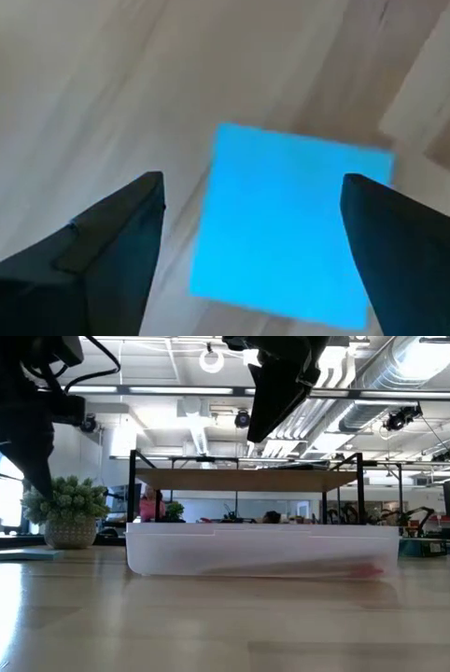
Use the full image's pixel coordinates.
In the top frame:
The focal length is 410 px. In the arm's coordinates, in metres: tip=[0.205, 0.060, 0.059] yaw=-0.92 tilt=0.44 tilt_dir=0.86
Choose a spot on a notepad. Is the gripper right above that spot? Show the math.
Notepad: at (291, 221)
Spot straight below the gripper: (263, 180)
Error right in the picture ≈ 0.011 m
Error up in the picture ≈ -0.016 m
Picture right, in the arm's axes = (cos(yaw), sin(yaw)) = (cos(-0.92), sin(-0.92)) = (0.606, -0.796)
Picture up, in the arm's axes = (-sin(yaw), cos(yaw)) = (0.796, 0.606)
Move = error right × picture right + error up × picture up = 0.011 × (0.606, -0.796) + (-0.016) × (0.796, 0.606) = (-0.006, -0.018) m
Target = tip + move = (0.205, 0.060) + (-0.006, -0.018) = (0.199, 0.042) m
Length of the move = √((-0.006)² + (-0.018)²) = 0.019 m
Lined up (within 0.02 m)? 0.019 < 0.02, so yes
